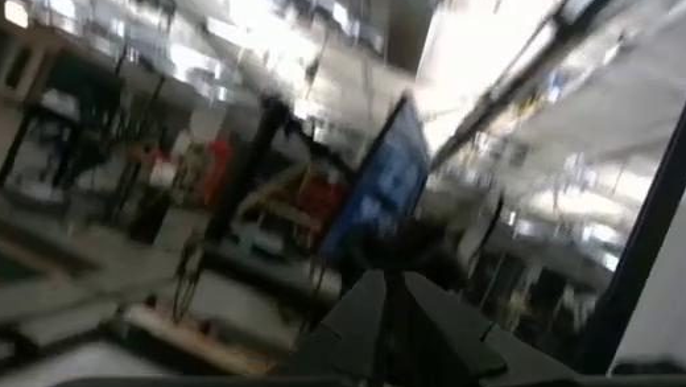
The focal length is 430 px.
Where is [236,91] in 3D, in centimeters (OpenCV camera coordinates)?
(-103.8, -99.1, 427.3)

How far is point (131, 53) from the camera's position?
13.766 ft

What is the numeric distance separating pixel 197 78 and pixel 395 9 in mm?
2153

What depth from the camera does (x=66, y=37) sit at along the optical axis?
13.617 ft

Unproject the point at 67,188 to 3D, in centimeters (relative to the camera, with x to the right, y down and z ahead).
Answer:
(-253.6, -4.5, 399.8)

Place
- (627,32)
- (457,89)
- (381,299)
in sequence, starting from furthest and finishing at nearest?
(457,89)
(627,32)
(381,299)

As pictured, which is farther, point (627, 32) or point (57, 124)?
point (57, 124)

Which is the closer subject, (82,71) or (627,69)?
(627,69)

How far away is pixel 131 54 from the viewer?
4192 millimetres

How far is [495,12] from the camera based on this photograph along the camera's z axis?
9.243 ft

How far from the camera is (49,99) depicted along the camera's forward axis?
4.067m

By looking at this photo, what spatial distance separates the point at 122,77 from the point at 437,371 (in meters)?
4.751

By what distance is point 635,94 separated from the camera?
9.381ft

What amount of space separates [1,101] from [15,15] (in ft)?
2.666

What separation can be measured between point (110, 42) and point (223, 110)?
122.4cm

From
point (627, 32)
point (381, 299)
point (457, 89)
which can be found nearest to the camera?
point (381, 299)

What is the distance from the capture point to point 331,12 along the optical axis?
130.19 inches

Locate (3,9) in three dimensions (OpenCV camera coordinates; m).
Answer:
(-3.141, -1.692, 4.107)

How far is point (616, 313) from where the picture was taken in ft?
2.070

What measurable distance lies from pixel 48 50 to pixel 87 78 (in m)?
0.437

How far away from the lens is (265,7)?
348.4cm

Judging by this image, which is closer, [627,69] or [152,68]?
[627,69]

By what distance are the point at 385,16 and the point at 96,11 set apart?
2884mm
